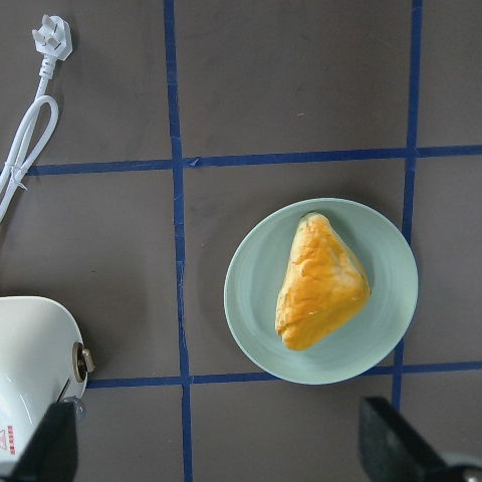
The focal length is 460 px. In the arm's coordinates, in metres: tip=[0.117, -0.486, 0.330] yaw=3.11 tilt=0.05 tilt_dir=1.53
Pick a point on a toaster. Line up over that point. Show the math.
Toaster: pixel (0, 356)
Spot straight below the gripper: (192, 250)
Gap right in the image: about -0.154 m
Gap up in the image: about -0.059 m
Image right, in the arm's axes = (cos(yaw), sin(yaw)) = (cos(3.11), sin(3.11)) = (-1.000, 0.032)
Image up, in the arm's axes = (-sin(yaw), cos(yaw)) = (-0.032, -1.000)
Move = gap right * image right + gap up * image up = -0.154 * (-1.000, 0.032) + (-0.059) * (-0.032, -1.000) = (0.156, 0.054) m
Goal = tip + move = (0.117, -0.486) + (0.156, 0.054) = (0.273, -0.432) m
Length of the move = sqrt(0.156^2 + 0.054^2) = 0.165 m
Lined up before the move (within 0.02 m)? 0.165 >= 0.02, so no
